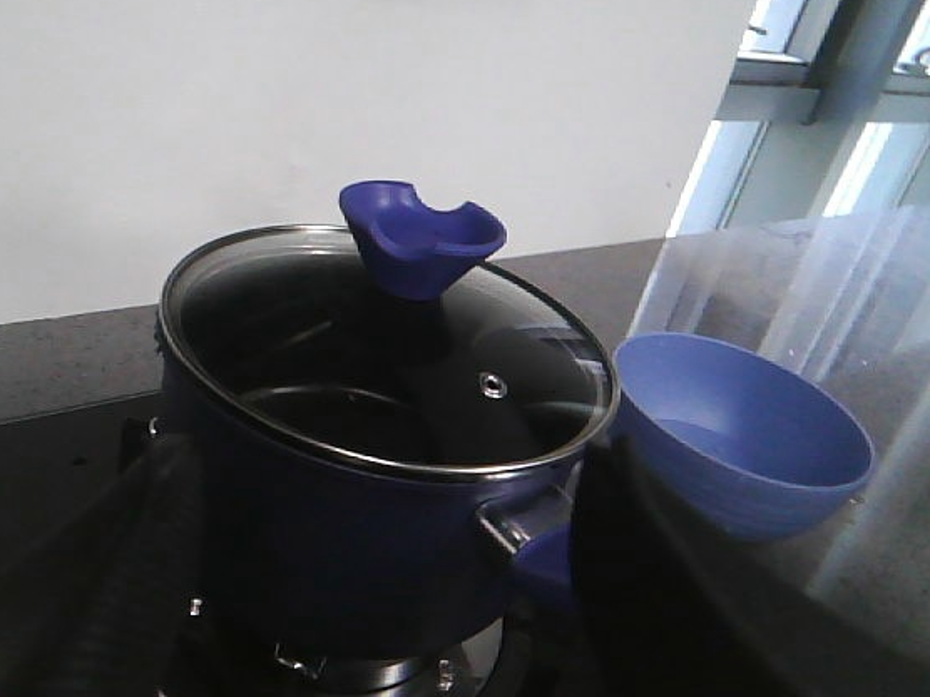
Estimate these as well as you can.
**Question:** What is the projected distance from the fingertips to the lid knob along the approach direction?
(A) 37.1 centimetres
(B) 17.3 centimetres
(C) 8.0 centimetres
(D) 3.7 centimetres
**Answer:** (B)

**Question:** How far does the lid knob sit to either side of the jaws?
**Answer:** Right: 1.0 centimetres

